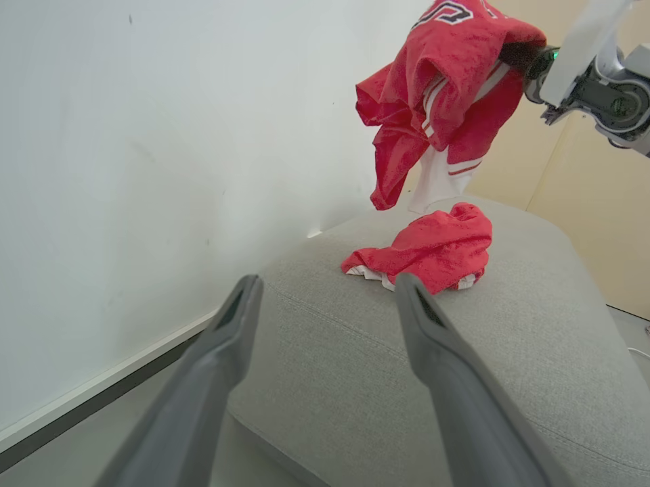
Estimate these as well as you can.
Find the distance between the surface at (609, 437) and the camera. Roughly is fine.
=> approximately 31 cm
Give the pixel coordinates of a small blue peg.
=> I can't tell, because I don't see any small blue peg.
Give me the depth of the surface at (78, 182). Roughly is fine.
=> approximately 40 cm
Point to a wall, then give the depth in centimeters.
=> (57, 170), 38 cm
